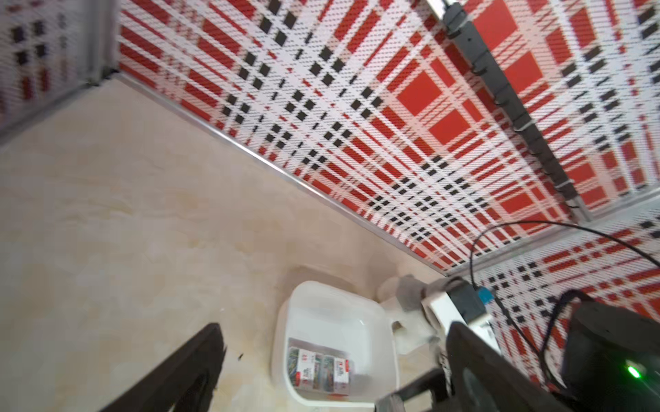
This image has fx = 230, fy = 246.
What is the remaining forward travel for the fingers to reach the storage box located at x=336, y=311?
27.1 centimeters from the fingertips.
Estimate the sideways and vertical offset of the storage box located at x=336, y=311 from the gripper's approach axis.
It's 0.5 centimeters right and 31.4 centimeters down in the gripper's frame.
